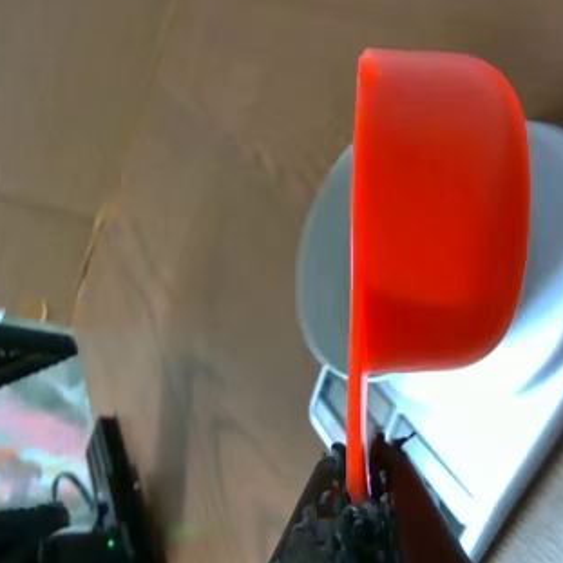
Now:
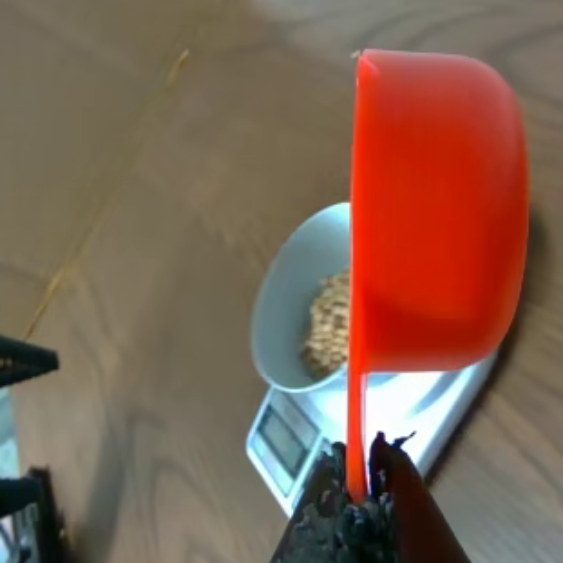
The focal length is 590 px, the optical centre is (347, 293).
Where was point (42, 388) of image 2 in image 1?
[98, 333]
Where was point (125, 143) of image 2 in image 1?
[148, 57]
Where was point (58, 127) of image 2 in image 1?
[72, 48]
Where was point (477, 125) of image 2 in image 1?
moved
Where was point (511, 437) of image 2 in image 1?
out of view
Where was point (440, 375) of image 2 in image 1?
[555, 347]
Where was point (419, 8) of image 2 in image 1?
out of view
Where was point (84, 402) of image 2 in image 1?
[140, 349]
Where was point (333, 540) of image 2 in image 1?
on the gripper
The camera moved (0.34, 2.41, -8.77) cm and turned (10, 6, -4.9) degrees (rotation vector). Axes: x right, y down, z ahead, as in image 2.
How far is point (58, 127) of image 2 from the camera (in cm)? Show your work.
Match in image 1: (72, 48)
Lens distortion: small
With the camera's turn undone = (72, 48) rotated by (-10, -6, 4.9) degrees = (30, 128)
Disparity in x = 30 - 58 = -28 px
Pixels from centre = 30 - 347 = -317 px
Depth = (focal length * move right - pixels from centre * move ahead) / disparity = (590 * 0.34 - (-317) * (-8.77)) / (-28) = (200.6 - 2780.09) / (-28) = -2579.49 / (-28) = 92.1 cm
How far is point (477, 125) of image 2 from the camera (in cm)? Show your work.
Match in image 1: it moved, so can't triangulate
Depth by eye: about 9.8 cm
